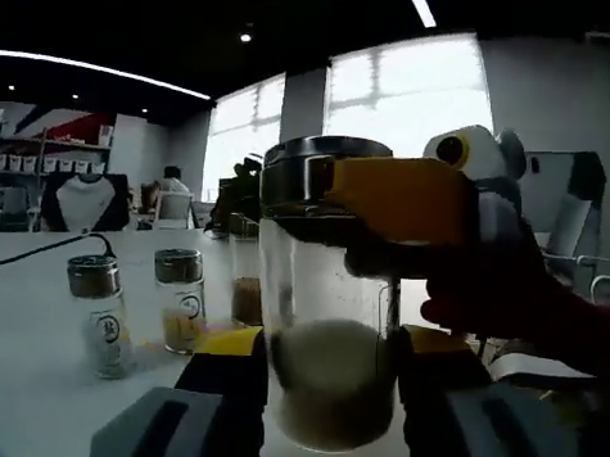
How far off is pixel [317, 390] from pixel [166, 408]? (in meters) 0.055 m
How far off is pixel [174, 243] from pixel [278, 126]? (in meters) 2.733 m
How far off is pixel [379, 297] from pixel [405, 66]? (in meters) 2.815 m
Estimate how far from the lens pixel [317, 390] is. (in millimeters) 88 mm
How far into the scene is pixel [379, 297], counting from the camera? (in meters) 0.089 m
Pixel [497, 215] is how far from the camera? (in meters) 0.081 m
